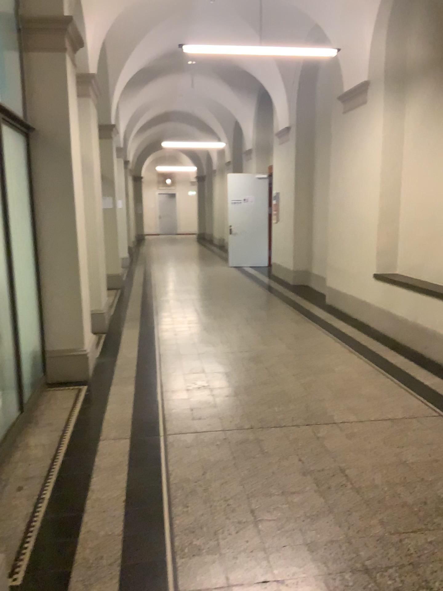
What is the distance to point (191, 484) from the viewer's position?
2.73 metres

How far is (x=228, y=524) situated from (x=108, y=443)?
1.14m

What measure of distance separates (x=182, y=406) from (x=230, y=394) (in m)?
0.44

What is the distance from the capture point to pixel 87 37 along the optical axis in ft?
16.3

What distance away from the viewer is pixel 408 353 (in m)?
4.86

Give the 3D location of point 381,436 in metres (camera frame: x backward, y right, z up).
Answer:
(-3.28, 1.06, -0.98)

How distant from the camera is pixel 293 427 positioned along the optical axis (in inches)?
135

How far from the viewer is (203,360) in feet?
15.8

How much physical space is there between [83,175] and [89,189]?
0.72 ft

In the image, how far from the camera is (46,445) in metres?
3.18

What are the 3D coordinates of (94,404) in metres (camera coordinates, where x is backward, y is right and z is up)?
(-3.86, -0.99, -0.90)

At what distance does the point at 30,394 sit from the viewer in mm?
3793

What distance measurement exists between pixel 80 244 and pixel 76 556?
9.54 ft

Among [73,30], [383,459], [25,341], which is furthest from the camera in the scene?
[73,30]

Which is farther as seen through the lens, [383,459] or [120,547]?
[383,459]

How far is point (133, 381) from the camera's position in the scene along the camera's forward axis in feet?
14.2

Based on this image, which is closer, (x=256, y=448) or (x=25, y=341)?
(x=256, y=448)

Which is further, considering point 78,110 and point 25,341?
point 78,110

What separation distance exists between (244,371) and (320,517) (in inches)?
83.9

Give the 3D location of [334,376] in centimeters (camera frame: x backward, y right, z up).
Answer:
(-439, 102, -78)

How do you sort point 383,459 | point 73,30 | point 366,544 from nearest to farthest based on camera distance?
point 366,544 < point 383,459 < point 73,30

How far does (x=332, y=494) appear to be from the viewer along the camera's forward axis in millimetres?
2625

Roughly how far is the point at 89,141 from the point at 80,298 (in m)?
1.56
